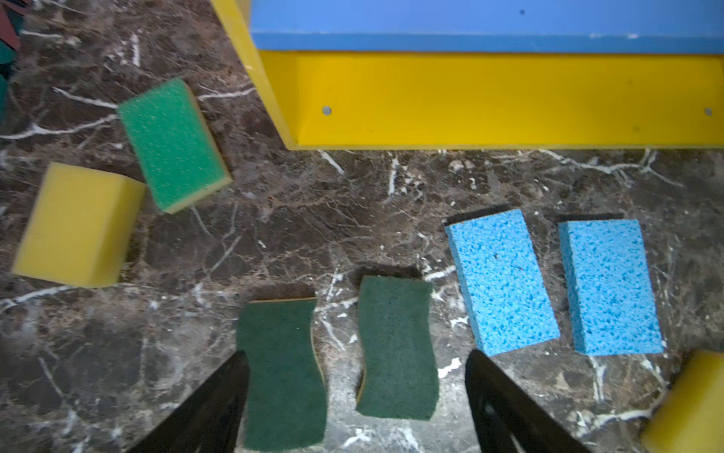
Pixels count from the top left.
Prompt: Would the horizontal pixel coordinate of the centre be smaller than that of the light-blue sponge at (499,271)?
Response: Yes.

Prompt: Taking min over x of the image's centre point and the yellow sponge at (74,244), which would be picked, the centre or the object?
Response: The object.

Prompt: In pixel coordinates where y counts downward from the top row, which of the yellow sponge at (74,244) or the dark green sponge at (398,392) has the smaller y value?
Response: The yellow sponge.

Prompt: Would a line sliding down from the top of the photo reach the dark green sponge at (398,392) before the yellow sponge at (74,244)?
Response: No.

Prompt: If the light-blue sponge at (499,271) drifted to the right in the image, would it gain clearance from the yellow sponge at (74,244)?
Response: Yes.

